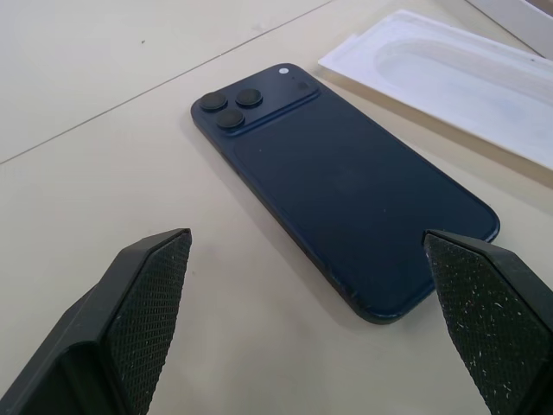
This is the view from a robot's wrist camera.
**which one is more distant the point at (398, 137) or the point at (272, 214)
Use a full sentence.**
Out of the point at (398, 137) and the point at (272, 214), the one further from the camera is the point at (398, 137).

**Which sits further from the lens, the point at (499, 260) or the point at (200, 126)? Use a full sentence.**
Of the point at (200, 126) and the point at (499, 260), the one farther from the camera is the point at (200, 126).

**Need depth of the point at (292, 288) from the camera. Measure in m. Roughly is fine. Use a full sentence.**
The camera depth at the point at (292, 288) is 0.13 metres.

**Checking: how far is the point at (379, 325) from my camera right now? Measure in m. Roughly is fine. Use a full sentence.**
The point at (379, 325) is at a depth of 0.12 metres.

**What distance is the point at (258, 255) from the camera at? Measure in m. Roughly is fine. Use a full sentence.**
The camera sees the point at (258, 255) at a depth of 0.14 metres.

